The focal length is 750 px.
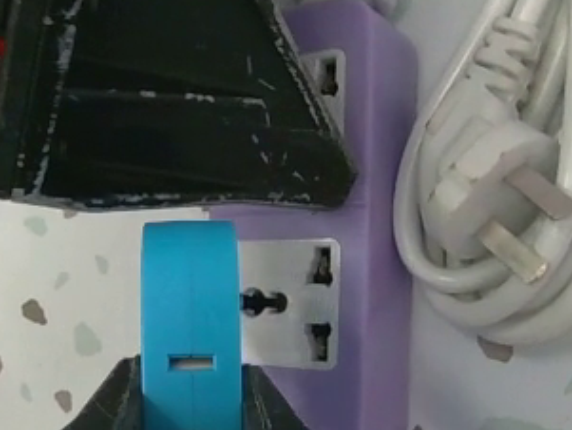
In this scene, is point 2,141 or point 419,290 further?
point 419,290

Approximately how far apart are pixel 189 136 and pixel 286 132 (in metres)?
0.022

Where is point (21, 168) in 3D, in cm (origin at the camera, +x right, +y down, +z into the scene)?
(-4.8, -0.9, 13.4)

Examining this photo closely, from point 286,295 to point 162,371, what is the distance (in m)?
0.083

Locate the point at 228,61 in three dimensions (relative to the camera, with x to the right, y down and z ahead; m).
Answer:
(-0.012, -0.031, 0.154)

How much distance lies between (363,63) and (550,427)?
0.103m

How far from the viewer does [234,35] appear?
0.152m

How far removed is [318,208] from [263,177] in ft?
0.064

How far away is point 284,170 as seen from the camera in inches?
6.74

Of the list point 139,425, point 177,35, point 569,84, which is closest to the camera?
point 139,425

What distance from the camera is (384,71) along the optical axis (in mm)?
200

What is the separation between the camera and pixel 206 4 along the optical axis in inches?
5.78

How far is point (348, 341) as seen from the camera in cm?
18.8

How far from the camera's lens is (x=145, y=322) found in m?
0.120

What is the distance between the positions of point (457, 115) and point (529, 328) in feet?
0.178

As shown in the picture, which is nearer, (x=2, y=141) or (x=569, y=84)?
(x=2, y=141)

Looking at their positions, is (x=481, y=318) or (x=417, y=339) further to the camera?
(x=417, y=339)

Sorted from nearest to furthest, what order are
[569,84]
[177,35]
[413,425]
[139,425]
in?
[139,425], [177,35], [569,84], [413,425]

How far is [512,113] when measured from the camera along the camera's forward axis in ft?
0.605

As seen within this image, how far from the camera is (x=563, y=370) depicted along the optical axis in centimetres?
19.4

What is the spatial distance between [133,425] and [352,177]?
93 millimetres

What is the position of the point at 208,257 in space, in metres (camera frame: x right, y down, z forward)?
(-0.013, 0.007, 0.124)

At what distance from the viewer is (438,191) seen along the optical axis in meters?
0.181
